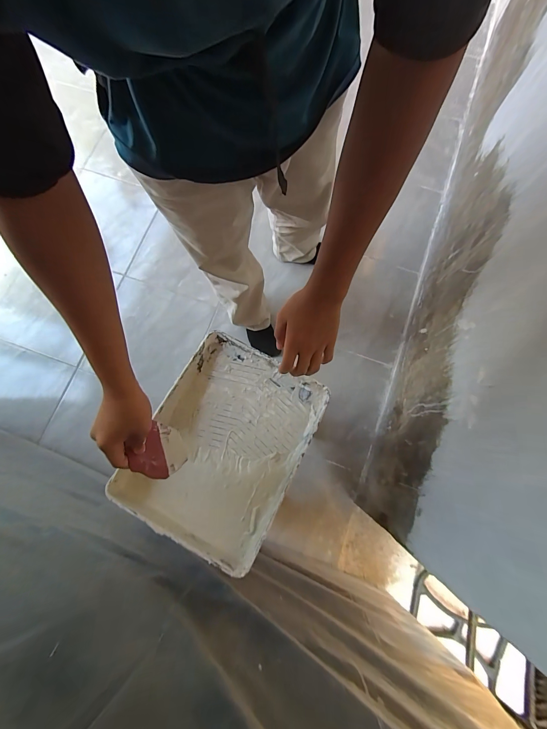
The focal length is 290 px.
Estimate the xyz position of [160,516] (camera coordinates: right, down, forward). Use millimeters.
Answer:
(-191, 256, 497)

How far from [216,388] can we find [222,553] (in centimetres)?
28.8

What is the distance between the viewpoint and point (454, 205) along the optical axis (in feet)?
3.405

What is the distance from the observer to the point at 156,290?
113.8 cm

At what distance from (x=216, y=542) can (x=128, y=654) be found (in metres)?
0.205

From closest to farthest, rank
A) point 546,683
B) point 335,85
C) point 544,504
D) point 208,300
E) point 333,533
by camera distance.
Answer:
1. point 544,504
2. point 335,85
3. point 546,683
4. point 333,533
5. point 208,300

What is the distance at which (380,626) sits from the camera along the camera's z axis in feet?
1.972

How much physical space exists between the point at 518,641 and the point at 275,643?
28.9 centimetres

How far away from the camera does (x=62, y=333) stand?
3.590 ft

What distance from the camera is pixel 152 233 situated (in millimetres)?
1200

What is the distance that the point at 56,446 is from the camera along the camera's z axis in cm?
98.0

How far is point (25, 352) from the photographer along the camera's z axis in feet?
3.611

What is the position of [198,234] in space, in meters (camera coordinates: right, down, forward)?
(-0.141, -0.246, 0.555)

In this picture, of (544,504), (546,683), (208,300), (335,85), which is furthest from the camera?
(208,300)

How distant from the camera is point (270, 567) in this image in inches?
27.28

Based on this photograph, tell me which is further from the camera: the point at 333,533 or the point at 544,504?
the point at 333,533

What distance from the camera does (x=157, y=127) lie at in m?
0.367

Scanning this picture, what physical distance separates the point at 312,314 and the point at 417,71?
24.2 cm

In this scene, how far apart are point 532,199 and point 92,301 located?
820mm

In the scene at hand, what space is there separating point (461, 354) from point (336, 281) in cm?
45.1

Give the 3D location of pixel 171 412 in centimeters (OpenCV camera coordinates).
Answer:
(-19.9, 9.4, 57.4)

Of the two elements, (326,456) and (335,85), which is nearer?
(335,85)
